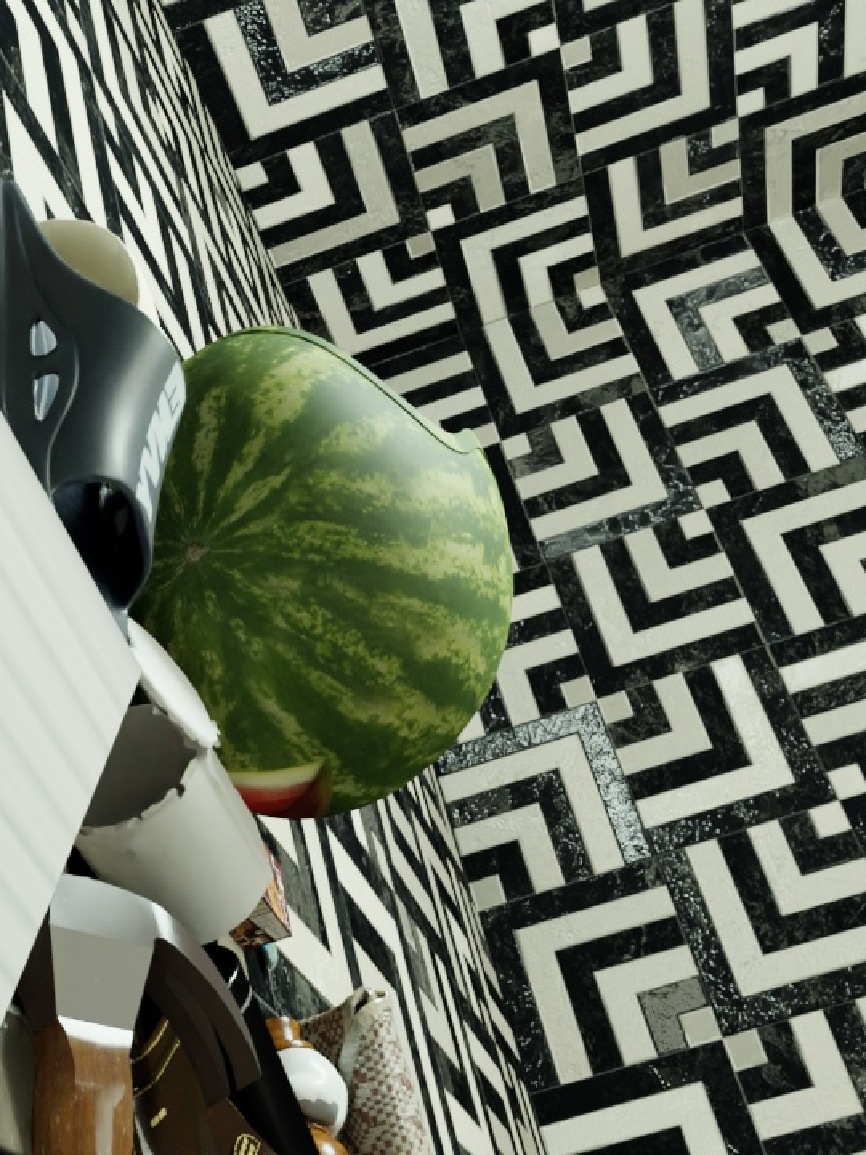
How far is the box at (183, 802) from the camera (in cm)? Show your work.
Edges: (133, 621), (271, 938)
Physical size: about 15.5 cm
Size in pixels = sqrt((271 - 133)^2 + (938 - 621)^2) = 346 px
Focal length: about 1470 px
Depth = focal length * physical size / size in pixels = 1470 * 15.5 / 346 = 65.9 cm
